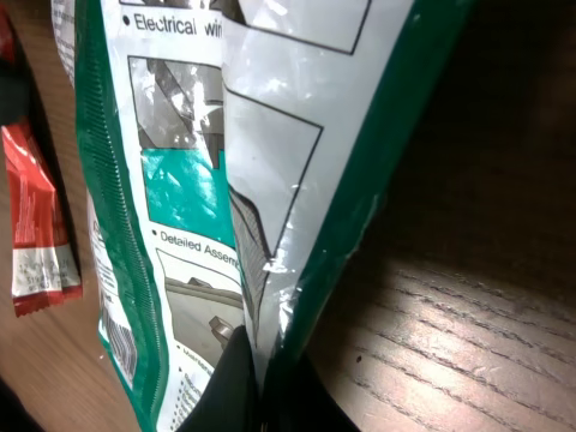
The spot at (532,371) is at a depth of nine centimetres.
The spot at (123,396) is at a depth of twenty-one centimetres.
The spot at (443,265) is at a depth of ten centimetres.
The spot at (335,137) is at a depth of seven centimetres.
The spot at (573,126) is at a depth of eight centimetres.
